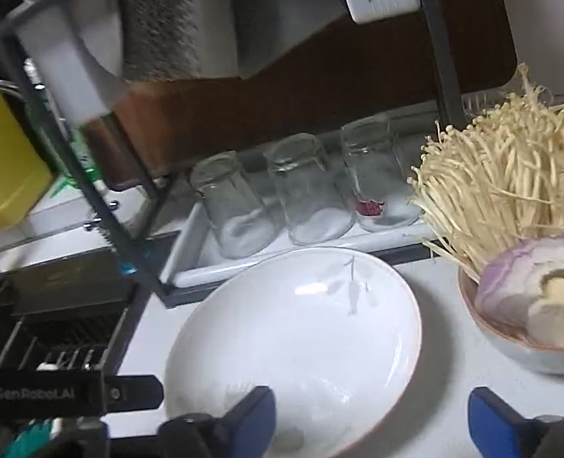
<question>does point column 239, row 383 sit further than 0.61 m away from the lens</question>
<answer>Nope</answer>
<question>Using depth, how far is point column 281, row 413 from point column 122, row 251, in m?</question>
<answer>Around 0.206 m, point to point.</answer>
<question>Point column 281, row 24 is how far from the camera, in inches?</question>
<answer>Its depth is about 12.1 in.</answer>
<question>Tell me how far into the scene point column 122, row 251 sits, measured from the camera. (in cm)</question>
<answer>Around 42.3 cm.</answer>
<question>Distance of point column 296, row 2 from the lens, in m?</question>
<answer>It's about 0.296 m away.</answer>
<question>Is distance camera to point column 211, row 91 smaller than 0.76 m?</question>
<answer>Yep</answer>
